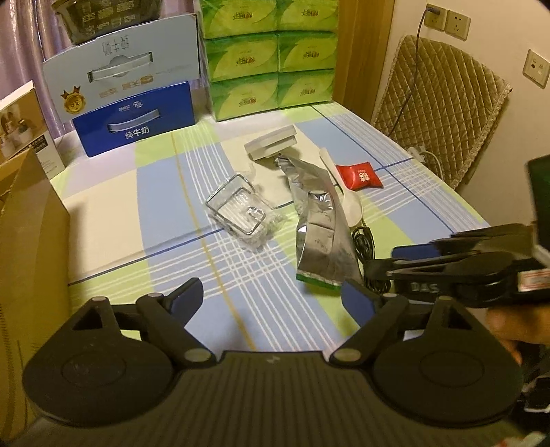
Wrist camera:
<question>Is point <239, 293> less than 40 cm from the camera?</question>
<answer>Yes</answer>
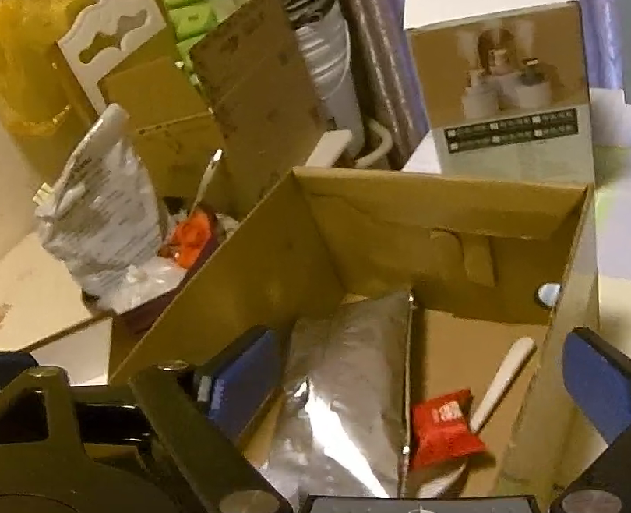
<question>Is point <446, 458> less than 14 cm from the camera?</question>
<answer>No</answer>
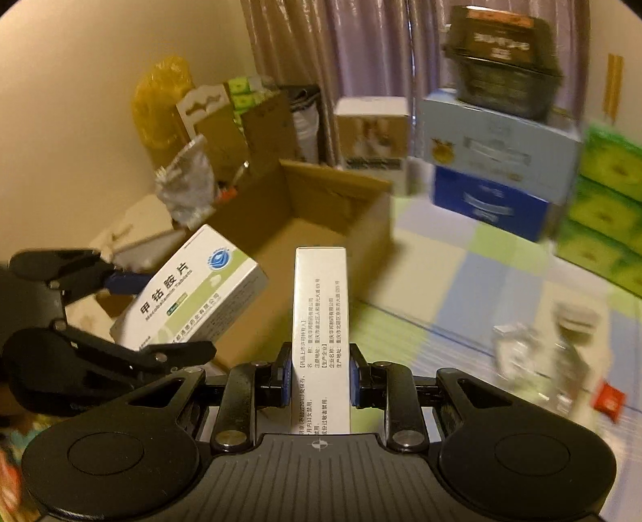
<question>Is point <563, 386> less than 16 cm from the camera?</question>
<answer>No</answer>
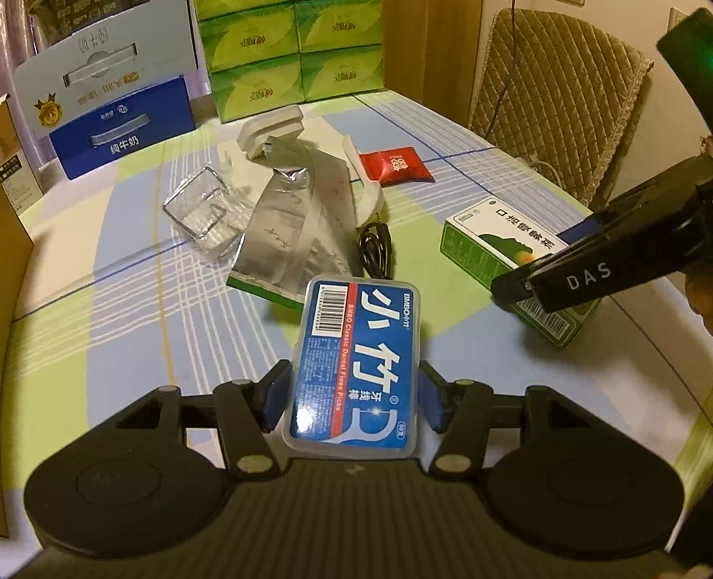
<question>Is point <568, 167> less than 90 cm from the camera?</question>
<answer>Yes</answer>
